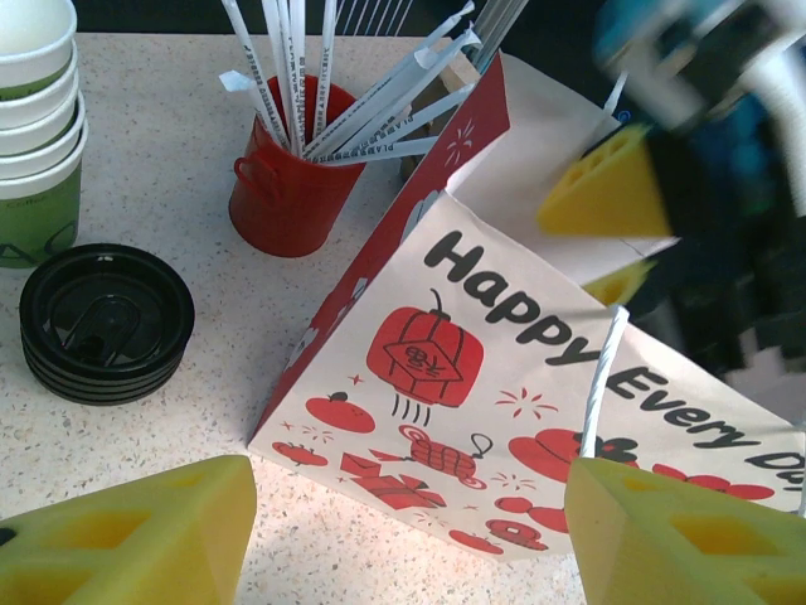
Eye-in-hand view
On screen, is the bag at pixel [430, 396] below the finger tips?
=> No
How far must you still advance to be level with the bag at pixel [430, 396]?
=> 4.2 inches
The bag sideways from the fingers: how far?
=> Right: 0.3 inches
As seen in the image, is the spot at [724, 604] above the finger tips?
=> No
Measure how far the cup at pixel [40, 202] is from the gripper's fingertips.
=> 11.2 inches
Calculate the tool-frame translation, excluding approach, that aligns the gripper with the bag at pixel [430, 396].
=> Right: 0.3 inches and down: 2.5 inches
